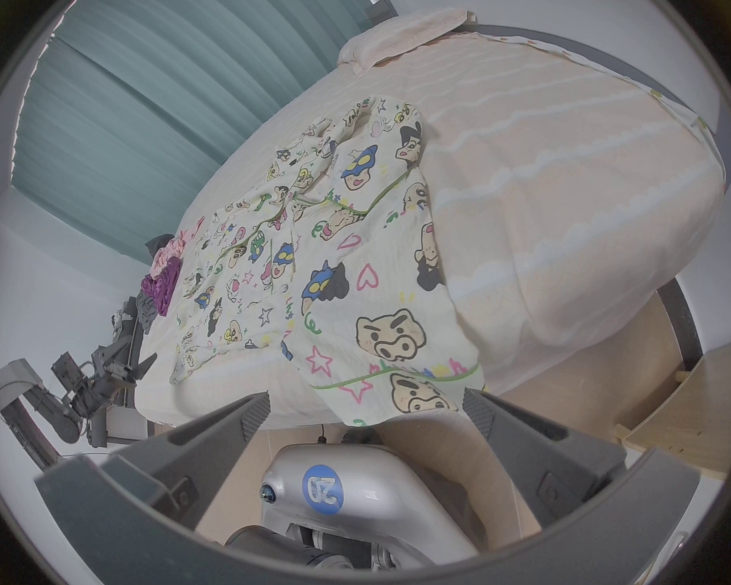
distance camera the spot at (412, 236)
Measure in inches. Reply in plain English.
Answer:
The distance from the camera to the spot at (412, 236) is 6.4 in.
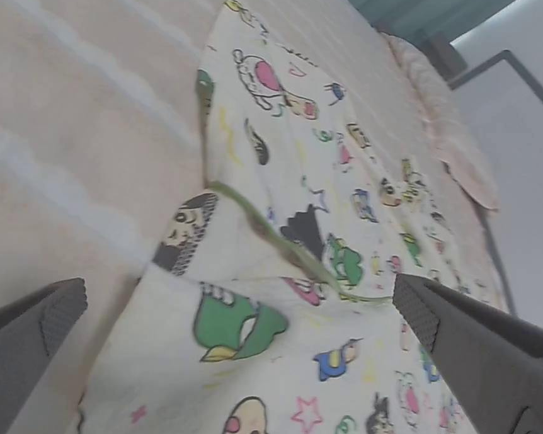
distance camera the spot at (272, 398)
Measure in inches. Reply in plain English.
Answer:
The distance from the camera to the spot at (272, 398) is 6.2 in.
